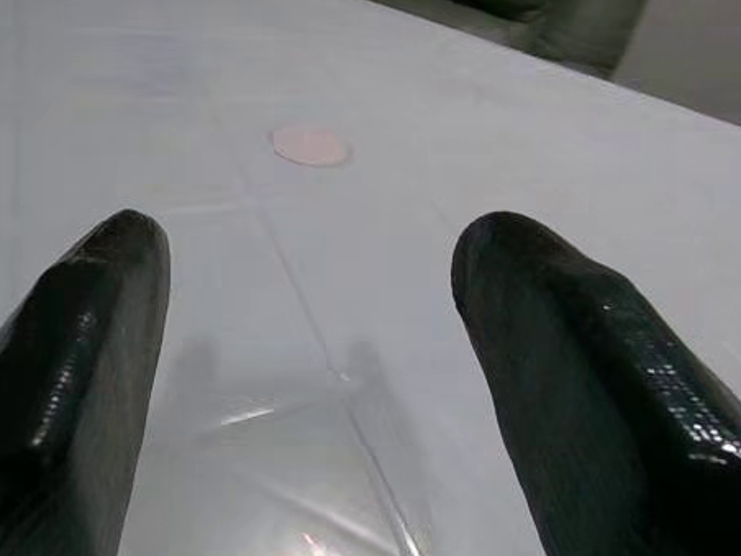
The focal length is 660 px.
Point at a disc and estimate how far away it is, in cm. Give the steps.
Pixel: (310, 145)
Edges: (271, 142), (350, 150)
Span in the image = sqrt((350 - 271)^2 + (150 - 142)^2) = 79 px
Actual span ≈ 4.8 cm
Depth = focal length * actual span / span in the image = 660 * 4.8 / 79 = 40.1 cm
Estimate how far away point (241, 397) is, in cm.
21.5
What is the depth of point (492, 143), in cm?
45.7
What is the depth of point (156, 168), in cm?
32.6
